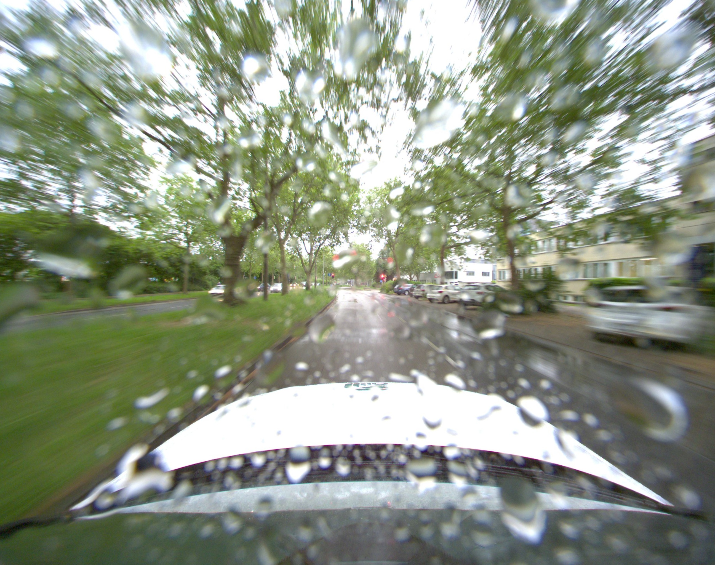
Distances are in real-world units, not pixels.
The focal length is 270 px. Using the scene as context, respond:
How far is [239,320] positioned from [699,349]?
414 inches

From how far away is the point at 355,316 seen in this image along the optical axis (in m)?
11.5

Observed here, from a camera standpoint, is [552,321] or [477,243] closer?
[552,321]

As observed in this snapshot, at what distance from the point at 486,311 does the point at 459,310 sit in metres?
2.41

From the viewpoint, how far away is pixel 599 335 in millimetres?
6901

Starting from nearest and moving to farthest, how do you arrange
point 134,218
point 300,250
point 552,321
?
1. point 552,321
2. point 134,218
3. point 300,250

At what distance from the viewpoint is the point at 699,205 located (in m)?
8.90

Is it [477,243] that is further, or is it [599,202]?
[477,243]

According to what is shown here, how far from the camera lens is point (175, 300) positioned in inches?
975

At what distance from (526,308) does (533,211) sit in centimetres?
637

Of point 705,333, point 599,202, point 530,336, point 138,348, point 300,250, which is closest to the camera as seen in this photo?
point 138,348

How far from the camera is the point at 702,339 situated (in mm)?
5126

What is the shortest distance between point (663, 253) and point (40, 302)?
3785cm

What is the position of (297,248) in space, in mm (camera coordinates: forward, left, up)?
(39060, 9469, 4628)

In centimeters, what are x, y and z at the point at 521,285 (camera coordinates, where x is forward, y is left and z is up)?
(1346, -799, -23)

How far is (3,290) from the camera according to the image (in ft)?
61.1

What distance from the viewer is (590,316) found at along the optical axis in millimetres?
6867

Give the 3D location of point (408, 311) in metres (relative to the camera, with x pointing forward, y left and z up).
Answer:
(13.71, -2.38, -1.55)

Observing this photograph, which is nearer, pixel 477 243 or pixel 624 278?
pixel 624 278

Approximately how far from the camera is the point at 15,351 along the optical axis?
11.8ft

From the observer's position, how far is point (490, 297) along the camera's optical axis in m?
12.6

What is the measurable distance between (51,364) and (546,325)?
1186 centimetres

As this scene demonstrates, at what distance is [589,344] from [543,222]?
12.9 metres
